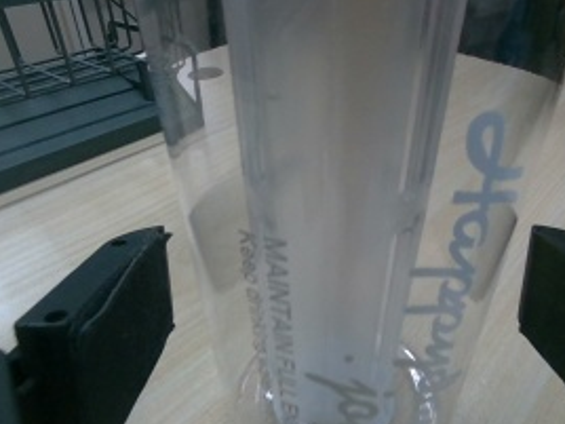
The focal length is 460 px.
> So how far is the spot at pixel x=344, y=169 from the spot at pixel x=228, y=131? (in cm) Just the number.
1.9
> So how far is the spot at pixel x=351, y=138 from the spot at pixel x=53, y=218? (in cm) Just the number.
23.4
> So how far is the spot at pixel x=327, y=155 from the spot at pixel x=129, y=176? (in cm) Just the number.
24.9
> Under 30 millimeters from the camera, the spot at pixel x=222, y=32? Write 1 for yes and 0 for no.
0
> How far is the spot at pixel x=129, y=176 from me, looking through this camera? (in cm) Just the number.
29.5
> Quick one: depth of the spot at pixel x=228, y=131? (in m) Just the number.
0.072
